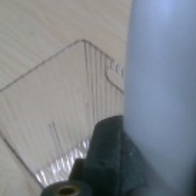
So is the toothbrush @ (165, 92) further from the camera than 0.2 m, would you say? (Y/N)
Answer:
N
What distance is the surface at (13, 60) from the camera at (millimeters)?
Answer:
The camera is 412 mm from the surface at (13, 60).
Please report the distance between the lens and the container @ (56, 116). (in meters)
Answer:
Looks like 0.28 m.
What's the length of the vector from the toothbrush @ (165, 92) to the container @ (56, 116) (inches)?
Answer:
Around 8 in, point to point.
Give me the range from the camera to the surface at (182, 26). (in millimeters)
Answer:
Somewhere near 80 mm.
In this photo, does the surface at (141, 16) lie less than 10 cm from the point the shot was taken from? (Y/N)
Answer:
Y
